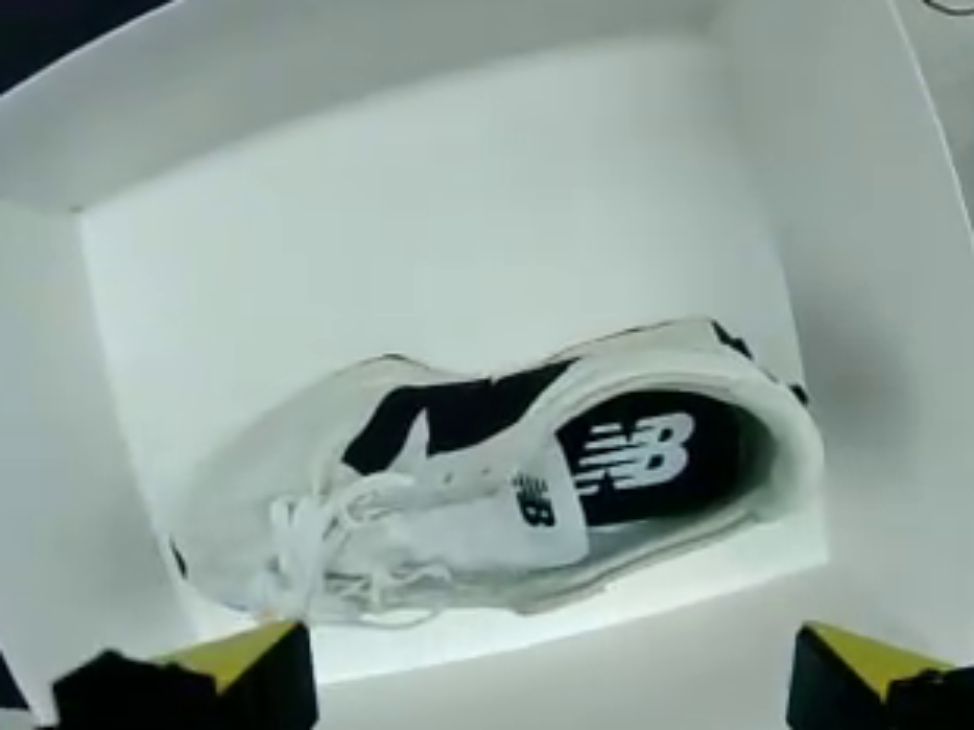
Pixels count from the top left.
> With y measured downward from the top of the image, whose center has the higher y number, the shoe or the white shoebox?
The shoe.
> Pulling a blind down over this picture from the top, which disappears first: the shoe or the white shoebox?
The white shoebox.
